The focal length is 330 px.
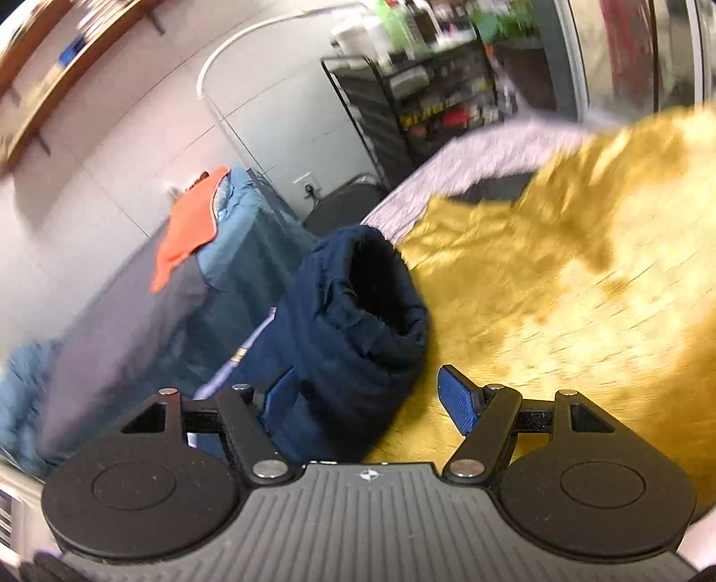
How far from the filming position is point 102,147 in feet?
2.688

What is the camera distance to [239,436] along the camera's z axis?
0.227 ft

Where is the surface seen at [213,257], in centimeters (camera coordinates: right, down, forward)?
(-33.5, -9.7, 67.8)

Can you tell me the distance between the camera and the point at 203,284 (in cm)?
67.9

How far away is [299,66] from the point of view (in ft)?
3.034

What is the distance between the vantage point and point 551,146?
37.5 cm

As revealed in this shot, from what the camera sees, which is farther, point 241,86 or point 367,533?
point 241,86

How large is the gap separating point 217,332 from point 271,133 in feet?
2.384

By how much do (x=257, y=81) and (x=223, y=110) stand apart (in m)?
0.152

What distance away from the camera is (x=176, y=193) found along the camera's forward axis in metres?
1.027

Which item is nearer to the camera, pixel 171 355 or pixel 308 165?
pixel 171 355

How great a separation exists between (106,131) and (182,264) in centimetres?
71.9

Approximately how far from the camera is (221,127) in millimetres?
966

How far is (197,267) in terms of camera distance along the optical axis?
67.5 cm

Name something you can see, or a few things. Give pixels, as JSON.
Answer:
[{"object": "cuff", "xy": [358, 322]}, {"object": "yellow cloth", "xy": [559, 291]}]

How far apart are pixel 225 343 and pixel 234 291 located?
148 mm

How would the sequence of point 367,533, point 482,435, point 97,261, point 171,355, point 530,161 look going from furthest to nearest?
point 97,261 → point 171,355 → point 530,161 → point 482,435 → point 367,533

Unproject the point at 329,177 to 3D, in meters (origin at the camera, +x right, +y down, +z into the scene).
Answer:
(-0.140, -0.471, 1.212)
